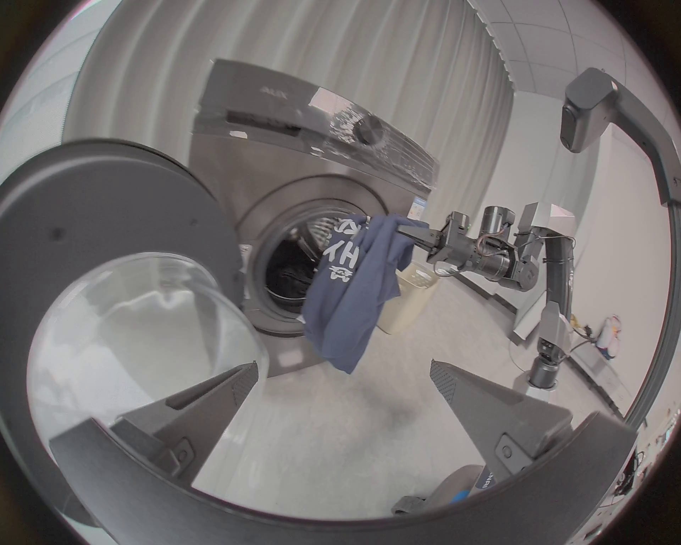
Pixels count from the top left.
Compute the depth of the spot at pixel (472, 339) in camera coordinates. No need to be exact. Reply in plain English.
Approximately 119 cm.
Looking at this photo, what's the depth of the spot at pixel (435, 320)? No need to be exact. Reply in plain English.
Maybe 127 cm.
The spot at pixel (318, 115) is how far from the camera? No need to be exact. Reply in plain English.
It's roughly 24 cm from the lens.
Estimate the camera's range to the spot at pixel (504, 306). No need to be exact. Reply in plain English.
The spot at pixel (504, 306) sits about 201 cm away.
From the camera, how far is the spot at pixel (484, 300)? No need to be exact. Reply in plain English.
The spot at pixel (484, 300) sits about 197 cm away.
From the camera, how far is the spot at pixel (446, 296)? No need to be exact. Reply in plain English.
Estimated at 171 cm.
